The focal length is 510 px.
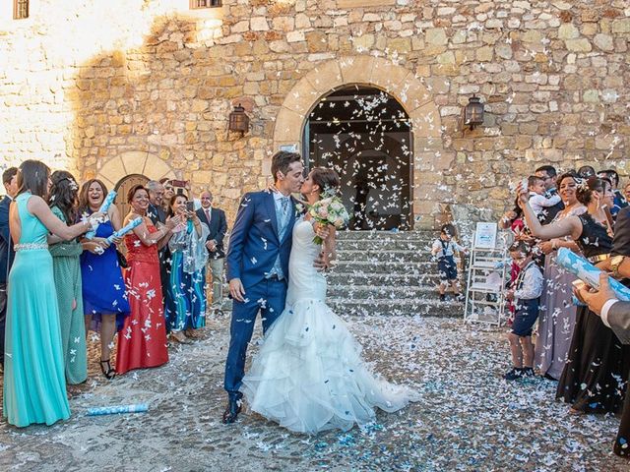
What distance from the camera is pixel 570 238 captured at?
14.2ft

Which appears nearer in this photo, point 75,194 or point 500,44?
point 75,194

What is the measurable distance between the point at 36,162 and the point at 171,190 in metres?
2.52

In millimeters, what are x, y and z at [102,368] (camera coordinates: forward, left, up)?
(4730, 1970, -1229)

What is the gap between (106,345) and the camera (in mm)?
4766

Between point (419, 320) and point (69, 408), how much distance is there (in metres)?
4.64

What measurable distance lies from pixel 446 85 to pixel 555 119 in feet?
6.48

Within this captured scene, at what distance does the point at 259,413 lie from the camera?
141 inches

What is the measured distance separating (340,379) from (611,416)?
78.1 inches

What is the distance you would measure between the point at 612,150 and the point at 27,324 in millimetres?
9034

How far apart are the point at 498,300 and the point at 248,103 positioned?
18.9 feet

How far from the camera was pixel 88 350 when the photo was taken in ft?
19.2

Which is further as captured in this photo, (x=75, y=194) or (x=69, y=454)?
(x=75, y=194)

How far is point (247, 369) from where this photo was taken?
4.80 m

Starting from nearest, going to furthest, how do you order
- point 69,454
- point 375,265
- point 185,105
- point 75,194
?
point 69,454 < point 75,194 < point 375,265 < point 185,105

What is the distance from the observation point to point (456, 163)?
9.09 meters

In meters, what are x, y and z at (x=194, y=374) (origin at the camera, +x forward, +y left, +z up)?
(4.78, 1.13, -1.30)

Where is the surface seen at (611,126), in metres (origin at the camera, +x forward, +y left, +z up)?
(8.74, -5.09, 1.88)

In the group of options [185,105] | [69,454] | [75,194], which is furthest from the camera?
[185,105]

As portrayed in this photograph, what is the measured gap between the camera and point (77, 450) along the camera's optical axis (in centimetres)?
319

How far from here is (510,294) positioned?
490 centimetres

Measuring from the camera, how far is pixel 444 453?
308 centimetres
